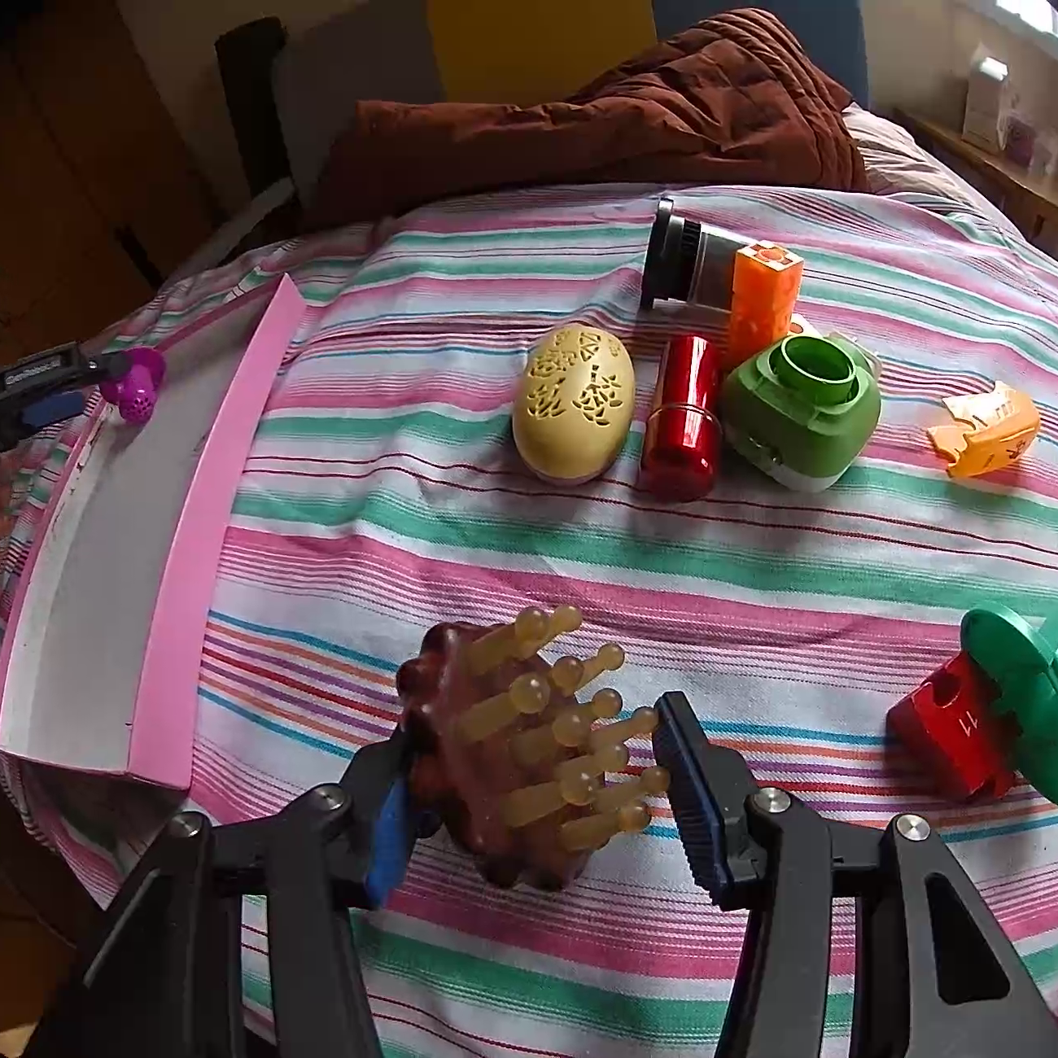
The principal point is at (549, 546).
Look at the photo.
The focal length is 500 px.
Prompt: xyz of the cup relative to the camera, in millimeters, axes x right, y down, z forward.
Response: -302, -136, 254

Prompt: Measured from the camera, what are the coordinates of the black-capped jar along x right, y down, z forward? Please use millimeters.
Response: 60, -138, 181

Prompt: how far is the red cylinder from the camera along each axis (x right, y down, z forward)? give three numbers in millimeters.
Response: 45, -51, 157

